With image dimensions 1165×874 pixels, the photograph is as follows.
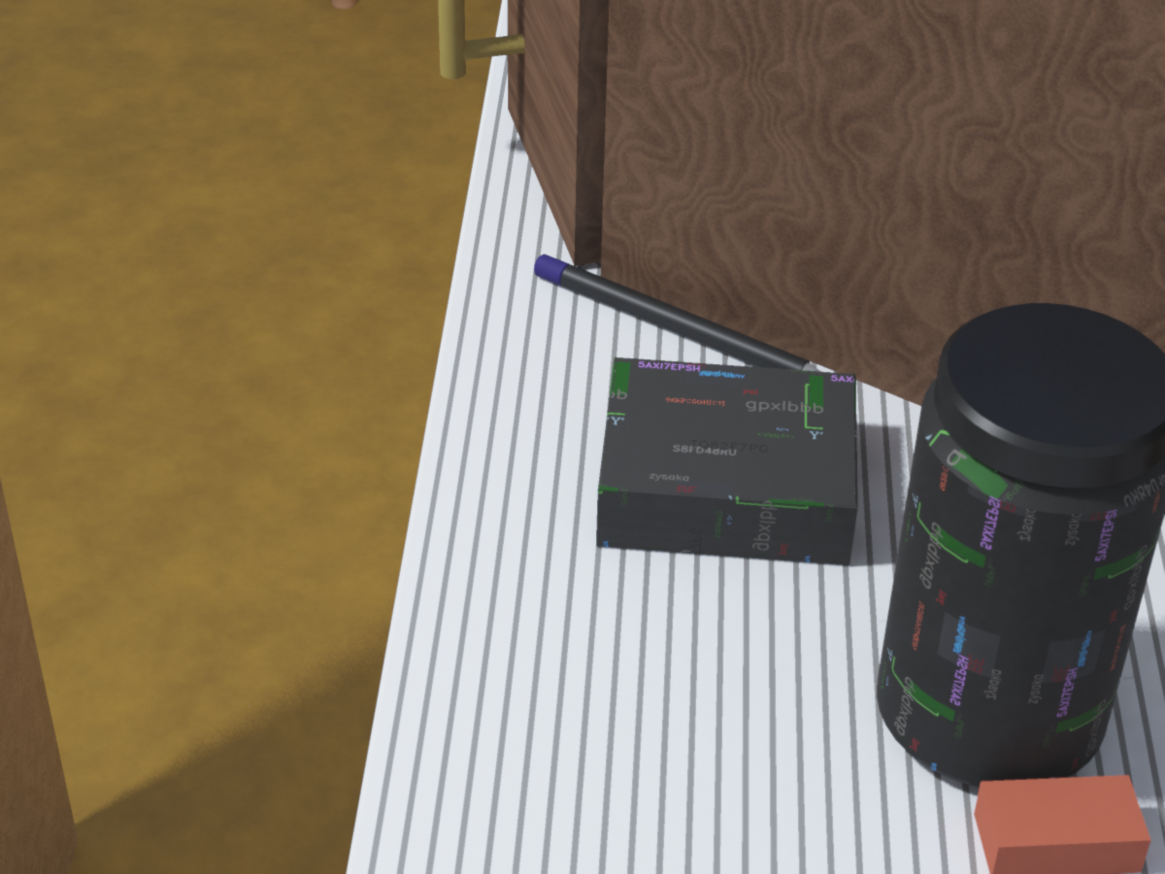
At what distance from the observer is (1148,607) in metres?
0.727

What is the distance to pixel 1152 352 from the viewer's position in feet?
1.979

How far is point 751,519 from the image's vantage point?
728mm

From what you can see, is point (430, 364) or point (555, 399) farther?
point (430, 364)

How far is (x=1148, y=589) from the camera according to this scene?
73.3 cm

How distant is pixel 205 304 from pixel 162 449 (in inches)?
8.31

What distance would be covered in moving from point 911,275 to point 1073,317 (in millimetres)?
161

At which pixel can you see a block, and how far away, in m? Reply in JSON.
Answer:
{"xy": [1061, 825], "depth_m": 0.635}

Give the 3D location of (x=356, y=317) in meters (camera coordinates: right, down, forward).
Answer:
(-0.216, -0.114, 2.041)

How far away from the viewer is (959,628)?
2.040ft

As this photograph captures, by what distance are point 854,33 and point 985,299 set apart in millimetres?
107

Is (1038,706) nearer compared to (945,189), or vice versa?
(1038,706)

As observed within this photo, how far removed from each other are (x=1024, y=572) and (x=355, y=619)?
3.898 ft

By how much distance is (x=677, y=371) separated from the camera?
773mm

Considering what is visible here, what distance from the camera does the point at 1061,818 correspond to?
63.8 centimetres

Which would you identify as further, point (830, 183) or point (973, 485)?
point (830, 183)

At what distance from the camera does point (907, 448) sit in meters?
0.787

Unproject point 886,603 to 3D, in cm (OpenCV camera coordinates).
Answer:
(10.3, 5.7, 72.6)

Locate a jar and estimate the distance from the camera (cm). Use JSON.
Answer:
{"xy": [1024, 543], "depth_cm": 59.1}
